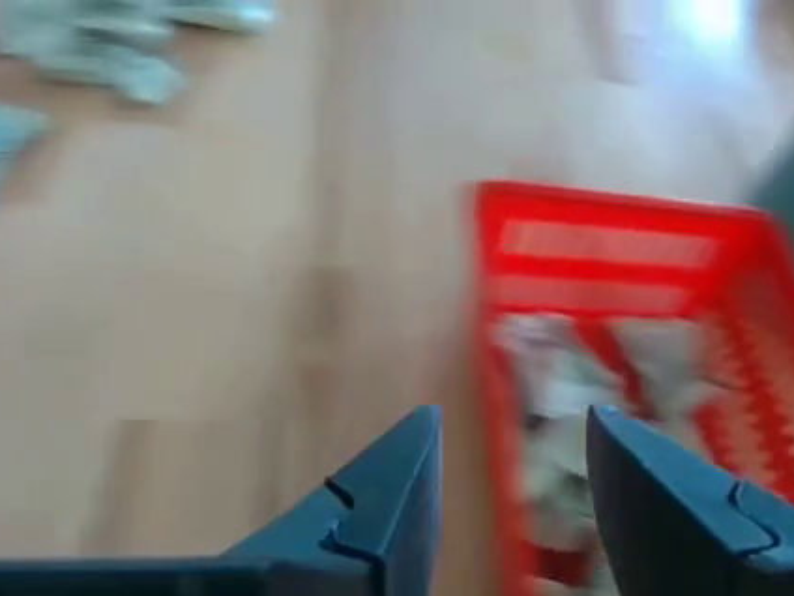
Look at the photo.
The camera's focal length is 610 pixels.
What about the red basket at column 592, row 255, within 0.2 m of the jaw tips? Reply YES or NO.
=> YES.
